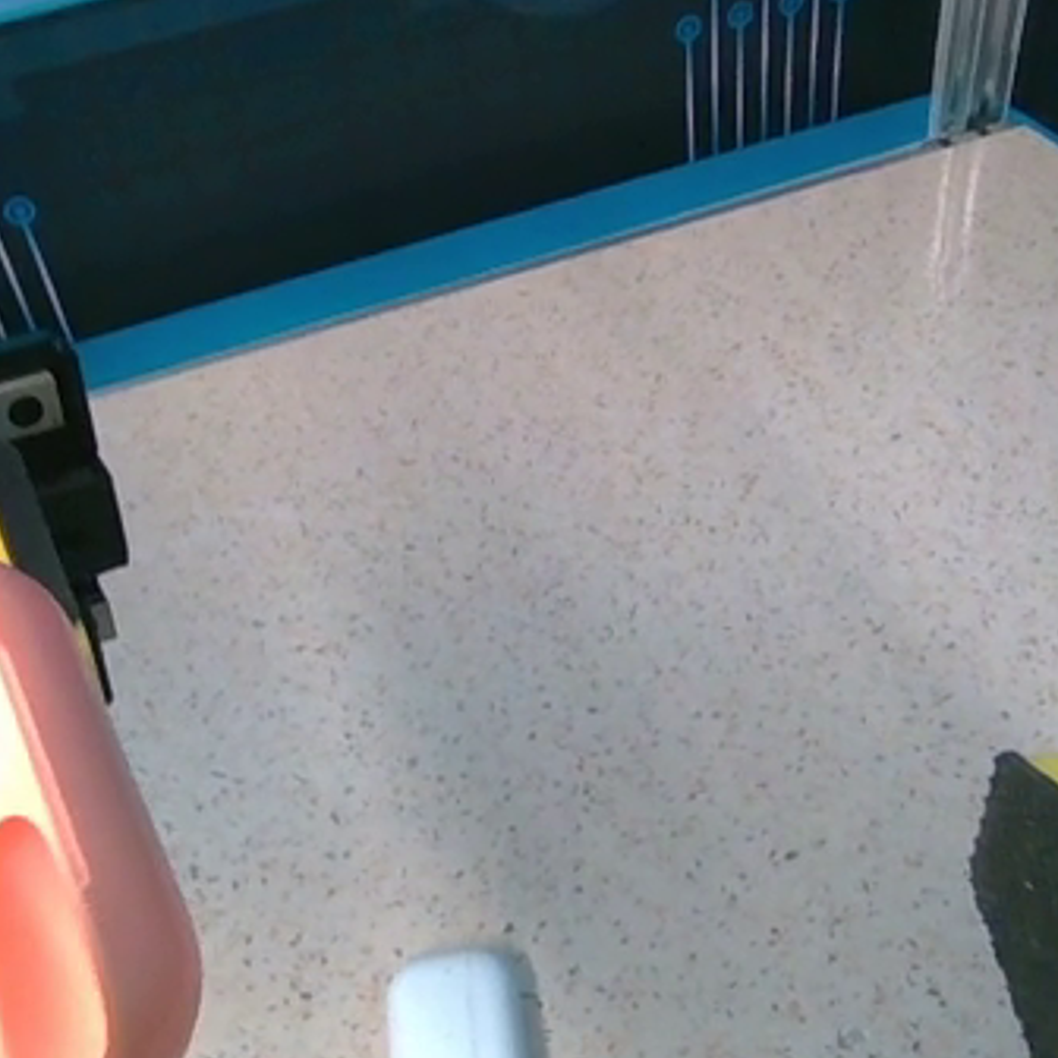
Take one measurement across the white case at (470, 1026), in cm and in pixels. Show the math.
Physical span: about 4.9 cm
Endpoints: (388, 1026), (540, 1026)
Apparent span = 540 - 388 = 152 px
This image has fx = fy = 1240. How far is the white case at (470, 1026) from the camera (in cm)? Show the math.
Distance = focal length * physical span / apparent span = 1240 * 4.9 / 152 = 40.0 cm
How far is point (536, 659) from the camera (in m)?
0.526
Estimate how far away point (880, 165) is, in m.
0.813
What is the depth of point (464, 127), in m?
0.783
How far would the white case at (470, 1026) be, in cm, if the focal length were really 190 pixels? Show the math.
Distance = focal length * physical span / apparent span = 190 * 4.9 / 152 = 6.1 cm
